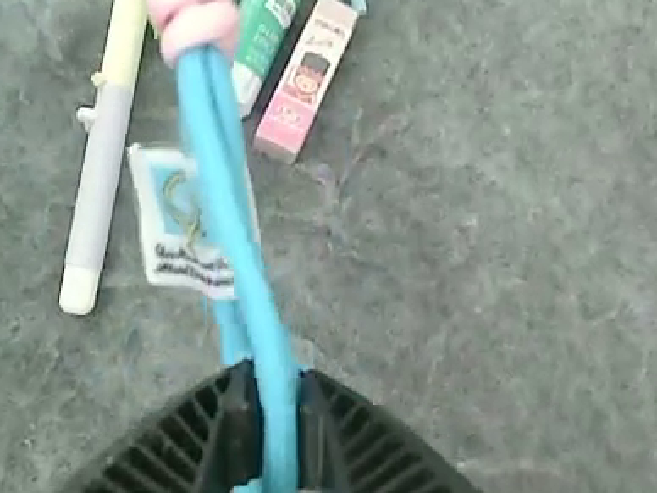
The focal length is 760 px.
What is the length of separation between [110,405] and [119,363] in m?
0.01

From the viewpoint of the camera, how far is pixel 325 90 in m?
0.29

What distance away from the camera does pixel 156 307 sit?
26.1 centimetres

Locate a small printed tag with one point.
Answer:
(182, 217)

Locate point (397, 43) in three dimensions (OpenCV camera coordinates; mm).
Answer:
(26, -78, 294)

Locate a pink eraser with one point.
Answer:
[305, 75]

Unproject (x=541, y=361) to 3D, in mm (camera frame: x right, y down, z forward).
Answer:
(79, 43, 281)

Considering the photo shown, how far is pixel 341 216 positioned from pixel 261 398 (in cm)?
15.3

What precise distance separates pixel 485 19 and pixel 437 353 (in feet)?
0.43

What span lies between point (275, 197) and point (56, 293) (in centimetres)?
8.2

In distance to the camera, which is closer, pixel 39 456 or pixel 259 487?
pixel 259 487

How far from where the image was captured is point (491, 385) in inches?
10.86

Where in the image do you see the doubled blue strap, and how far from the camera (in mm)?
(217,168), 135 mm

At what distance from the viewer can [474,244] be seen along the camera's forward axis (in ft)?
0.93

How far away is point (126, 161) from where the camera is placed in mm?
269

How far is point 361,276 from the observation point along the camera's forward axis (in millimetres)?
275

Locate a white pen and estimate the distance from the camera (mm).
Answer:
(102, 117), 266 mm

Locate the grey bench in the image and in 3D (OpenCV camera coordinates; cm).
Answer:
(620, 204), at (11.4, -1.6, 29.9)

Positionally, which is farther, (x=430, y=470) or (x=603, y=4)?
(x=603, y=4)

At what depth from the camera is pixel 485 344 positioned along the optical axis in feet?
0.91

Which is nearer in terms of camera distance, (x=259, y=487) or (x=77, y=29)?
(x=259, y=487)

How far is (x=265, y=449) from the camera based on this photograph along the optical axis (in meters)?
0.13
